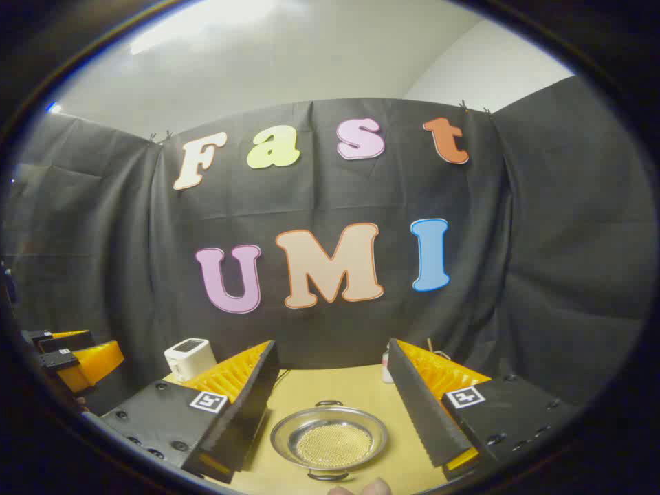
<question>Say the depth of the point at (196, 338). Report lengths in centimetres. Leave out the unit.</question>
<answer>72.5</answer>
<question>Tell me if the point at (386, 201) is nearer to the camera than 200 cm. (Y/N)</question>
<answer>Y</answer>
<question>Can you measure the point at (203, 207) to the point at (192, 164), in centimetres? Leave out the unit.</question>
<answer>30.2</answer>
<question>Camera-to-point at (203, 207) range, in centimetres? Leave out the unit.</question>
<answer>79.4</answer>
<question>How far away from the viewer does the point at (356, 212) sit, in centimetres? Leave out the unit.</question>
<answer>83.2</answer>
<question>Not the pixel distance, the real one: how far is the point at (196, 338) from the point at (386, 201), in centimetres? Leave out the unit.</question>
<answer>101.6</answer>
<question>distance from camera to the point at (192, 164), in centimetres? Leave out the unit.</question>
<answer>84.3</answer>
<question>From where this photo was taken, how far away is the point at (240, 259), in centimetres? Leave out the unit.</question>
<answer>80.9</answer>
